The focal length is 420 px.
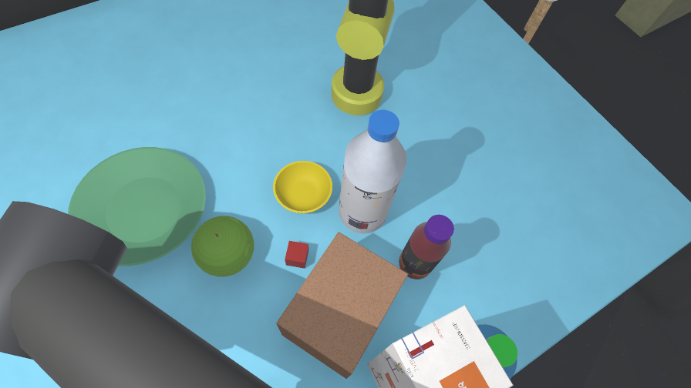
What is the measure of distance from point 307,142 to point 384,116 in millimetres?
252

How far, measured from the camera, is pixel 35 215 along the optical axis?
0.30m

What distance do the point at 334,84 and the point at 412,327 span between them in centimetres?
37.7

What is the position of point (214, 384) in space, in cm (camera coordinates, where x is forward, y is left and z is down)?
(21.7, 6.7, 9.7)

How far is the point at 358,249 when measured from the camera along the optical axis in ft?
1.59

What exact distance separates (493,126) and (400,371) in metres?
0.46

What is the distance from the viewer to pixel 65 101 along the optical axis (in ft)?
2.16

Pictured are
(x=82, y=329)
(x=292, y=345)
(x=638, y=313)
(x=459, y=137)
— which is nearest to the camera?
(x=82, y=329)

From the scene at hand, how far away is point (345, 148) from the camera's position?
0.65m

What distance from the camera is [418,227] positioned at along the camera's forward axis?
19.47 inches

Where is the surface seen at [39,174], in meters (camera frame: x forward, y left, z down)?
(0.599, 0.432, -0.028)

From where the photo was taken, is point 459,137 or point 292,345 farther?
point 459,137

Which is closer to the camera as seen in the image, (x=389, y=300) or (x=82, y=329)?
(x=82, y=329)

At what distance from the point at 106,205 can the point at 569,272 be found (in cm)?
64.1

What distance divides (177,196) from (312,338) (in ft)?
0.96

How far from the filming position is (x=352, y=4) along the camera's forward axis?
1.711 feet

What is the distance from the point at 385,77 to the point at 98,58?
1.558 ft

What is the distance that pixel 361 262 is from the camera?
1.571 ft

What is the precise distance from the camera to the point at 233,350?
512 mm

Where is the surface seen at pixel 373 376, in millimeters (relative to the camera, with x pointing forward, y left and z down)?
(502, -33, 217)

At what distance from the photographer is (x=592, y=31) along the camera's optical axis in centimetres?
208.6

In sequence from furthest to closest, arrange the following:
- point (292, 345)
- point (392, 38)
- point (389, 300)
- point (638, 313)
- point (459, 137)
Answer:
point (638, 313) → point (392, 38) → point (459, 137) → point (292, 345) → point (389, 300)

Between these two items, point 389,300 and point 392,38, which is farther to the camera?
point 392,38
